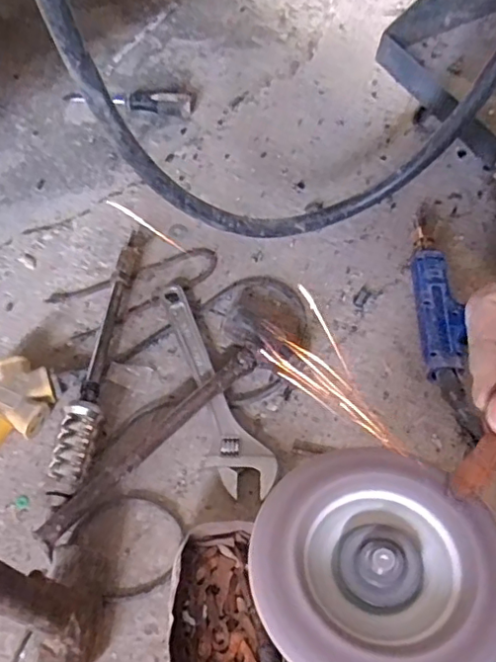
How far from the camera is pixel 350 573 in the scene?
0.20m

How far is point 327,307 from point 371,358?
89 millimetres

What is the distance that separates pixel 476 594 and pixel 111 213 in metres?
0.73

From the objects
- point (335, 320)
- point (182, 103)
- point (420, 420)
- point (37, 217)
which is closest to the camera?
point (420, 420)

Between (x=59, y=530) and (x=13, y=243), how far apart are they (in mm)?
432

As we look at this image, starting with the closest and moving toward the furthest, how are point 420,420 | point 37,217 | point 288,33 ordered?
point 420,420 < point 37,217 < point 288,33

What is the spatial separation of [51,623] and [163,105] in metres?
0.75

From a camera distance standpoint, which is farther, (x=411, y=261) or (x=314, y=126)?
(x=314, y=126)

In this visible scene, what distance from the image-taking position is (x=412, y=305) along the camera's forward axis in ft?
2.44

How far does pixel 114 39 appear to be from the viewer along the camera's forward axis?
0.99 meters

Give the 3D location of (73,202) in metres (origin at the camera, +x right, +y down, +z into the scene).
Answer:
(-0.252, -0.180, 0.829)

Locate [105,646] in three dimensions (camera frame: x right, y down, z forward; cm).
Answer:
(-14.2, 31.3, 51.2)

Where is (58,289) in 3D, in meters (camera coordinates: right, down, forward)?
(-0.250, -0.052, 0.742)

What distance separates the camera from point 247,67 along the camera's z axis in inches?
38.64

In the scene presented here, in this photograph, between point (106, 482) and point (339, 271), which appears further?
point (339, 271)

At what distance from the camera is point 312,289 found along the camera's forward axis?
0.76 metres

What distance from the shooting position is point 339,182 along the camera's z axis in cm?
85.6

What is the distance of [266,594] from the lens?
0.606ft

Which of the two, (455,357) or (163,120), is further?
(163,120)

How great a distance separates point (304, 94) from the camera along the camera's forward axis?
950 mm

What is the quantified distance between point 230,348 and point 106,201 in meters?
0.30

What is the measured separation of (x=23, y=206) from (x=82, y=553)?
20.51 inches

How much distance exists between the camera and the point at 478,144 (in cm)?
73.5
